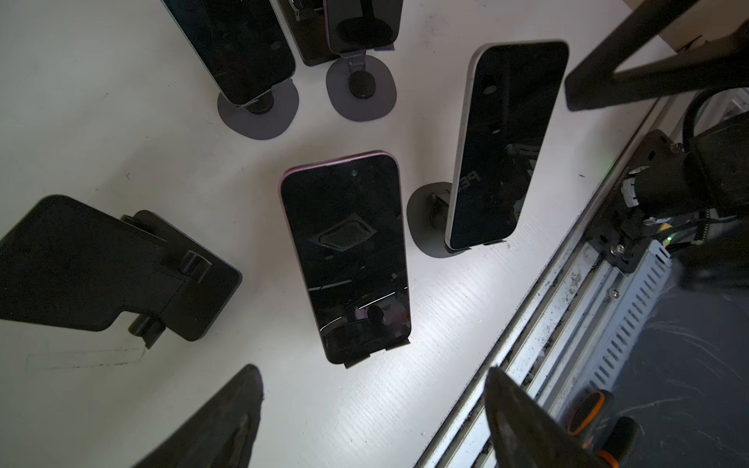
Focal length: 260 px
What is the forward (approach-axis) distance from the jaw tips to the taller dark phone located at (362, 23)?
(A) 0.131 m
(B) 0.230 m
B
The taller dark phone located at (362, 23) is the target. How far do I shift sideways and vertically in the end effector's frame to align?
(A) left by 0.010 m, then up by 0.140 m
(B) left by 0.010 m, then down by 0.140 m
A
